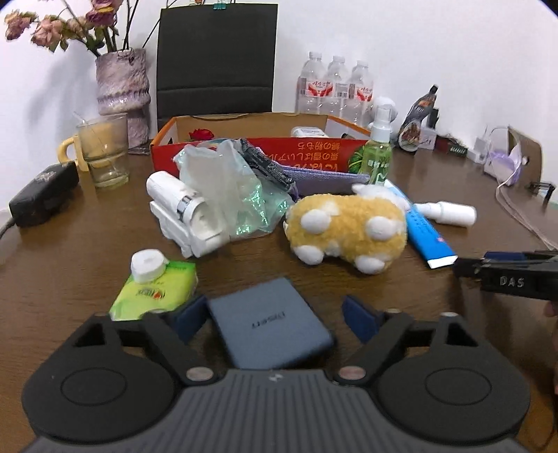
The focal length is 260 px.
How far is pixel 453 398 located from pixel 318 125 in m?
0.55

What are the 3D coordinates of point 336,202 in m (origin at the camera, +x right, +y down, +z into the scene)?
(0.046, -0.025, 0.201)

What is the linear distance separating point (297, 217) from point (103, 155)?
0.951 feet

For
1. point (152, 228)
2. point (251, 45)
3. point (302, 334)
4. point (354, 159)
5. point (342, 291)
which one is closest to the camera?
point (302, 334)

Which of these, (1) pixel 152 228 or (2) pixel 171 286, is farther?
(1) pixel 152 228

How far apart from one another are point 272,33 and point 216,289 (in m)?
0.51

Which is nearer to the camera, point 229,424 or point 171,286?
point 229,424

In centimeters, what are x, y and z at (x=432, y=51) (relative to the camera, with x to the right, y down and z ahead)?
(48.3, -57.1, 55.5)

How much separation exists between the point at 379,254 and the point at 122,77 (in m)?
0.57

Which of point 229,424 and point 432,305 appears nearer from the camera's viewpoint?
point 229,424

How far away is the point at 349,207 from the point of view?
0.20 metres

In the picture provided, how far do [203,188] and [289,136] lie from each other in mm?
395

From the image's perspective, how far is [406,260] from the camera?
229 millimetres

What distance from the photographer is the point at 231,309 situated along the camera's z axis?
133 millimetres

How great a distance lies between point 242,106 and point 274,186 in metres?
0.36

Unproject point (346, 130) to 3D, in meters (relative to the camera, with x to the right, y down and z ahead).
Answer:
(0.127, -0.193, 0.452)

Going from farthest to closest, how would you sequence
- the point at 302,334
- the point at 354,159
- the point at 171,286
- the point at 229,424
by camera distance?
the point at 354,159 > the point at 171,286 > the point at 302,334 > the point at 229,424

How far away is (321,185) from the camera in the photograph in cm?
26.1

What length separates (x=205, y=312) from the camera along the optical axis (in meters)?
0.14

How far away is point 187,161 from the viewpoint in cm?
16.4

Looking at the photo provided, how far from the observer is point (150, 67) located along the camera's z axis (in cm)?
47.8

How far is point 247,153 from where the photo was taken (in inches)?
8.73

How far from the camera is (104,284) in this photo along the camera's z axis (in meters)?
0.18
